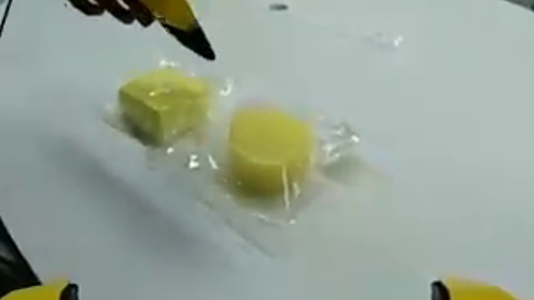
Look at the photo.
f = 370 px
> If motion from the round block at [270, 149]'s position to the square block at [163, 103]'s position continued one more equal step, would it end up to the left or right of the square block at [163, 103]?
left
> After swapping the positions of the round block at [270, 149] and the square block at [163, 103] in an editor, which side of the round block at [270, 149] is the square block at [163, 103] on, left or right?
right
